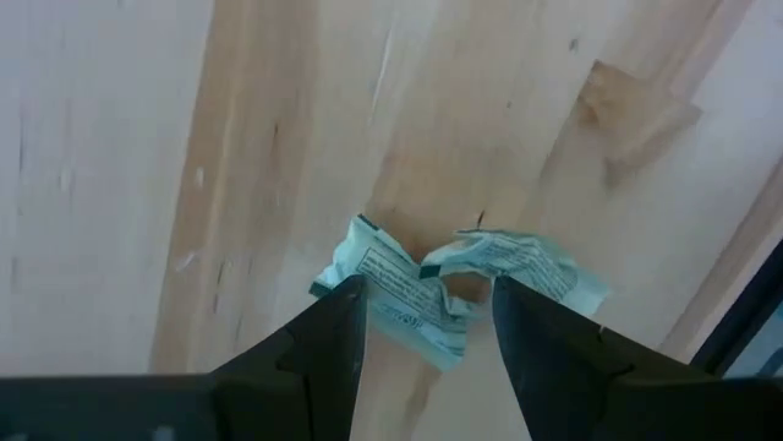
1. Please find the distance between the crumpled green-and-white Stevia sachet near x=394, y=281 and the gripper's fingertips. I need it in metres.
around 0.011 m
